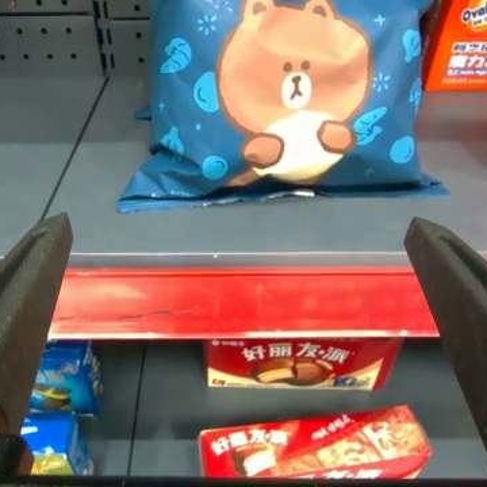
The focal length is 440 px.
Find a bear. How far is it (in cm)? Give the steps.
Location: (295, 60)
Opposite edges: (219, 92), (368, 92)
Size in the image = 368 − 219 = 149 px
Physical size ≈ 8.0 cm
Depth = focal length × physical size / size in the image = 440 × 8.0 / 149 = 23.6 cm
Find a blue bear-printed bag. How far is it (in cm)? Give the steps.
Location: (288, 87)
Opposite edges: (150, 105), (422, 90)
Size in the image = √((422 − 150)² + (105 − 90)²) = 272 px
Physical size ≈ 15.6 cm
Depth = focal length × physical size / size in the image = 440 × 15.6 / 272 = 25.2 cm
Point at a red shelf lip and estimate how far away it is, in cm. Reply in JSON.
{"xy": [163, 303], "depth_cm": 24.1}
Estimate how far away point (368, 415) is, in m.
0.472
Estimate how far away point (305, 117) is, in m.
0.241
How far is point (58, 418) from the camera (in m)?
0.459
